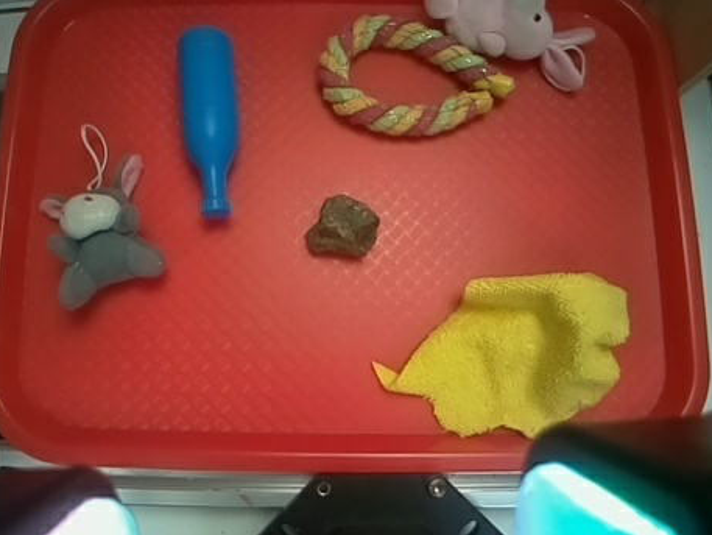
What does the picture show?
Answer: A tray seen from above holds two plush animals, a bottle-shaped plastic object, a twisted rope-like ring, a brown rock-like lump and a crumpled cloth.
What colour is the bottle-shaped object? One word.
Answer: Blue
How far does the gray animal at (98, 244) lie from the point of view of this shot? Tell me briefly.
Answer: Looks like 266 millimetres.
Is the gap between the camera and pixel (370, 432) smaller than 470 millimetres?
Answer: yep
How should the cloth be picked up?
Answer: Pinch a raised fold.
Which of these two is further from the camera: pixel (357, 17), pixel (603, 315)? Answer in a sentence.
Answer: My answer is pixel (357, 17).
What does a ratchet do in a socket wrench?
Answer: It lets the handle swing back without turning the fastener the other way.
